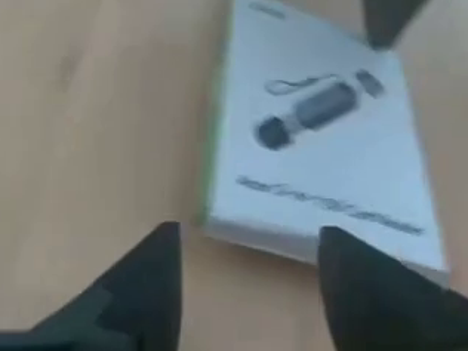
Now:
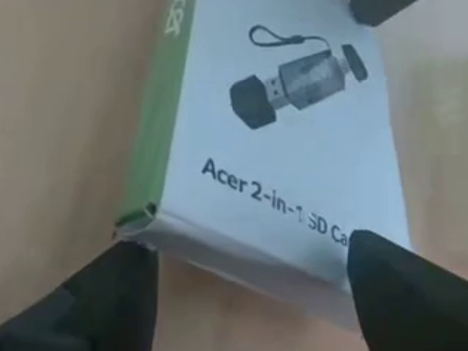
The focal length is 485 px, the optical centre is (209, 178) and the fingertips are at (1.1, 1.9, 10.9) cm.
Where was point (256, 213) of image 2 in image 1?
[280, 204]
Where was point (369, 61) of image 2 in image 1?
[387, 80]
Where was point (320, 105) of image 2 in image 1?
[336, 125]
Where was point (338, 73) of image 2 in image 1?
[351, 97]
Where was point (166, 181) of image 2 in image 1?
[216, 193]
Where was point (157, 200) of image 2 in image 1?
[211, 205]
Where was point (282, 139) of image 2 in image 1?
[304, 154]
